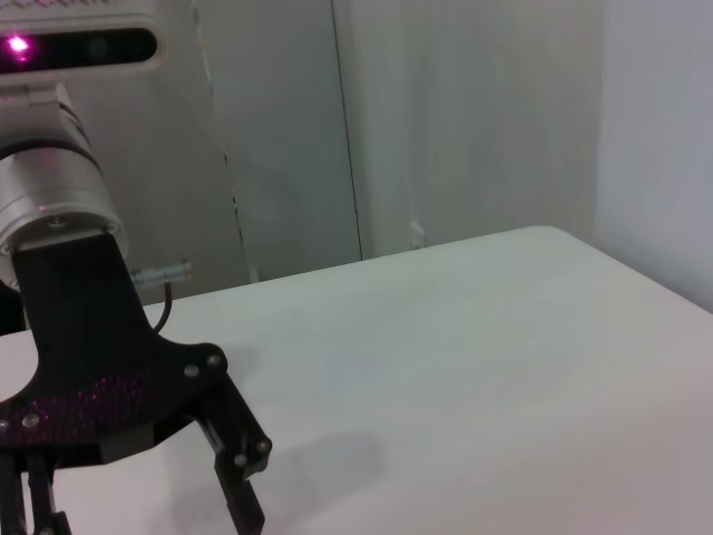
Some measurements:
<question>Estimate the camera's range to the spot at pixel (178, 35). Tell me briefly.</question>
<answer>The camera sees the spot at pixel (178, 35) at a depth of 166.7 cm.</answer>
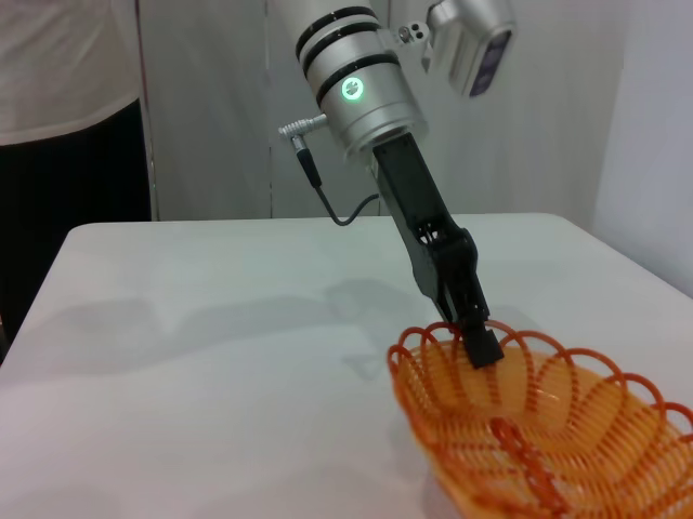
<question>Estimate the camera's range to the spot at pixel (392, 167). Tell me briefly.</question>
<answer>The camera sees the spot at pixel (392, 167) at a depth of 39.8 cm.</answer>
